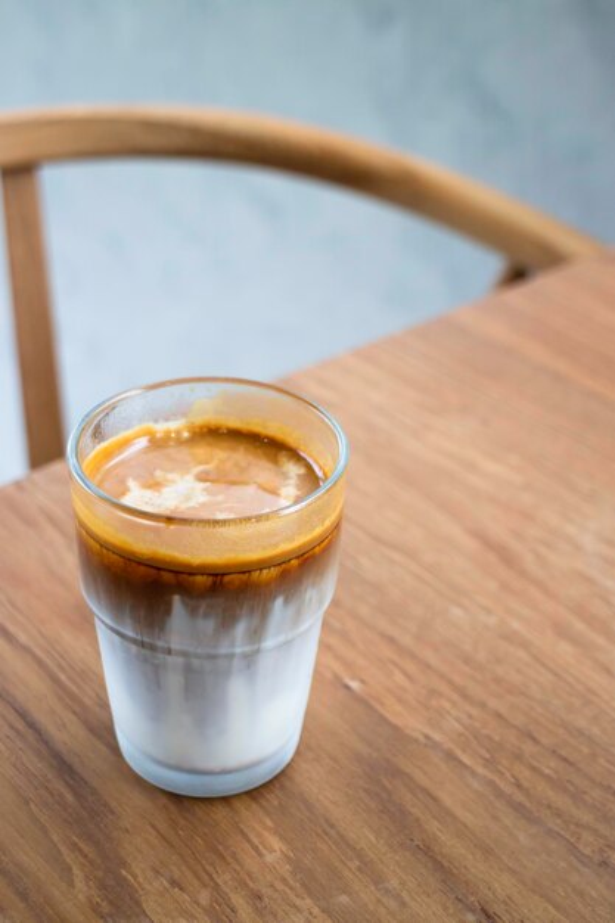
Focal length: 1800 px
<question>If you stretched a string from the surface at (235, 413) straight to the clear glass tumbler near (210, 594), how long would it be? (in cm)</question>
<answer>8.3 cm</answer>
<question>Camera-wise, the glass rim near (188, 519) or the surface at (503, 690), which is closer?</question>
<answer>The glass rim near (188, 519)</answer>
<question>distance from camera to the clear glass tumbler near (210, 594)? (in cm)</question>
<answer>53.3 cm</answer>
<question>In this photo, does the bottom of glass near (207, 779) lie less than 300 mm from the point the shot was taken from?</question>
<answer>No</answer>
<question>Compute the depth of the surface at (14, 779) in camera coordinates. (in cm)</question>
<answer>58.1 cm</answer>
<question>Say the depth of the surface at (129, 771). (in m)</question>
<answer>0.587 m</answer>
